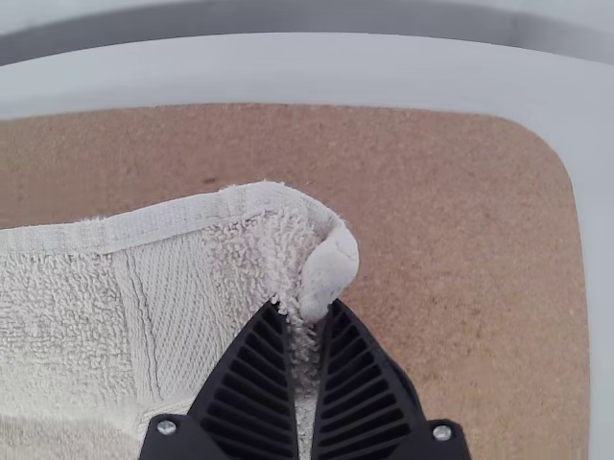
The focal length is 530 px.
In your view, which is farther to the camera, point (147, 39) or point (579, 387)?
point (147, 39)

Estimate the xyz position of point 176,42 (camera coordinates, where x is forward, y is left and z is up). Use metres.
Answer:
(0.279, 0.080, 0.116)

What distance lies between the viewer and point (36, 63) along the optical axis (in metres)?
0.282

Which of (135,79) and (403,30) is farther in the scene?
(403,30)

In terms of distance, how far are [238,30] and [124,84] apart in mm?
415

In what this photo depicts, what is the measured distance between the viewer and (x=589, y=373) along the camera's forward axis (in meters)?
0.205

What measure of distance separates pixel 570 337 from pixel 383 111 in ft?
0.468

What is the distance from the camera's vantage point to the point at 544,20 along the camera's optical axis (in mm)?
556

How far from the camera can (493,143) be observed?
24.7cm

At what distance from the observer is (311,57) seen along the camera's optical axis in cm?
27.1

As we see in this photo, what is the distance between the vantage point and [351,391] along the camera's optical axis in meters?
0.119

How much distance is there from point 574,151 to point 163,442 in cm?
24.9

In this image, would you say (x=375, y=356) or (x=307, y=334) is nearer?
(x=375, y=356)

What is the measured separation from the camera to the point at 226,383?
4.46 inches

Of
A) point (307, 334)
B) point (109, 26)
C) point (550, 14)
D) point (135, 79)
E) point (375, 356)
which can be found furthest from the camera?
point (109, 26)

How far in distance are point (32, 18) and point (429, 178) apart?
0.632m

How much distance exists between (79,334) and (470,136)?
0.203 m

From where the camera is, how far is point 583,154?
24.9 centimetres

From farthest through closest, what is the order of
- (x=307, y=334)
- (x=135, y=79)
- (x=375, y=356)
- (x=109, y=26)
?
(x=109, y=26), (x=135, y=79), (x=307, y=334), (x=375, y=356)

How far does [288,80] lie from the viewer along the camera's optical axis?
26.4 centimetres

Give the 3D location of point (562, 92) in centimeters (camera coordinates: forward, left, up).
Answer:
(26.5, -14.5, 8.8)

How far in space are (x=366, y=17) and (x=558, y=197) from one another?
1.497 feet

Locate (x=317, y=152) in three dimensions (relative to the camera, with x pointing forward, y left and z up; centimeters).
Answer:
(24.4, -0.2, 4.2)
